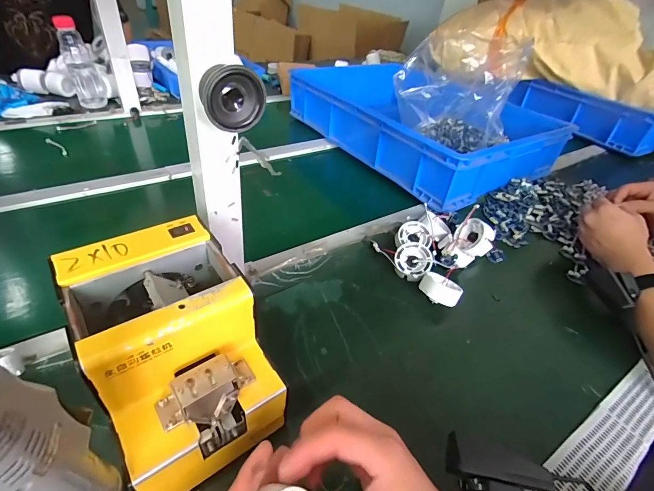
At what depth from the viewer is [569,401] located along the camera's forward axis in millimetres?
410

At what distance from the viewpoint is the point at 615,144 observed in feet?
3.379

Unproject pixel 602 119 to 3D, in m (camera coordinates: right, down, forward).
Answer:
(0.813, -0.371, 1.028)

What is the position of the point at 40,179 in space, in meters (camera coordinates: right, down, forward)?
(-0.756, -0.175, 0.920)

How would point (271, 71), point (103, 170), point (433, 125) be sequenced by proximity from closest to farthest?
point (433, 125) → point (103, 170) → point (271, 71)

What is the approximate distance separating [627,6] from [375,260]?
1.187 m

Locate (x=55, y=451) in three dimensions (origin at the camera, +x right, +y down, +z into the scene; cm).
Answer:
(-11.8, 8.9, 15.1)

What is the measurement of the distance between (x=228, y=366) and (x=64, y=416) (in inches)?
5.00

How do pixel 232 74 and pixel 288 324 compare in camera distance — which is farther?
pixel 288 324

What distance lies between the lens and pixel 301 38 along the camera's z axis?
2.349 meters

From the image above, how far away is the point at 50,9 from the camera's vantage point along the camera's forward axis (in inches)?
42.21

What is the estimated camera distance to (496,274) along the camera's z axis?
1.899 ft

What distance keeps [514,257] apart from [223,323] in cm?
50.7

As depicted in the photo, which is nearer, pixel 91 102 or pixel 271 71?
pixel 91 102

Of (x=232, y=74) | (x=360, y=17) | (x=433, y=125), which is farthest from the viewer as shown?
(x=360, y=17)

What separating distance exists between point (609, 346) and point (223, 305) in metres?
0.500

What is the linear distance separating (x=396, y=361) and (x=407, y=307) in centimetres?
8.8

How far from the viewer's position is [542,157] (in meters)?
0.764

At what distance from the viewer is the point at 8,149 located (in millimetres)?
841

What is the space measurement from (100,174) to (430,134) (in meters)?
0.919

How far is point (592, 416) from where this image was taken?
0.395 meters

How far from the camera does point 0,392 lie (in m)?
0.118

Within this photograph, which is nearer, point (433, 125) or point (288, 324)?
point (288, 324)
